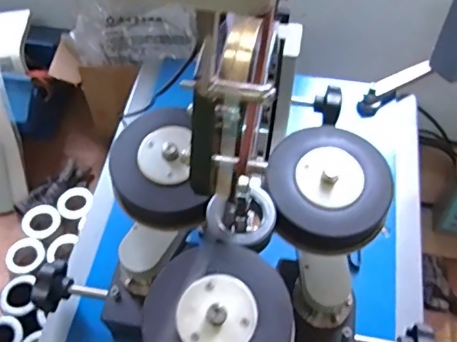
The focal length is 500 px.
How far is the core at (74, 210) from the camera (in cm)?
97.1
